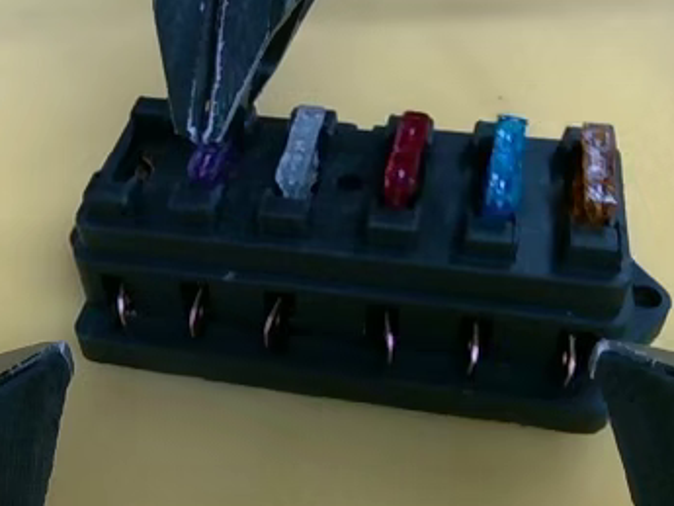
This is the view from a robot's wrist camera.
[request] What's farther from the viewpoint: the spot at column 311, row 174 or the spot at column 45, row 465?
A. the spot at column 311, row 174 B. the spot at column 45, row 465
[reply] A
[request] Report the depth value at the spot at column 577, row 325.
A. 0.12 m B. 0.22 m
[reply] A
[request] Looking at this photo, what's the depth of the spot at column 387, row 262?
A. 0.23 m B. 0.06 m C. 0.12 m D. 0.44 m
[reply] C
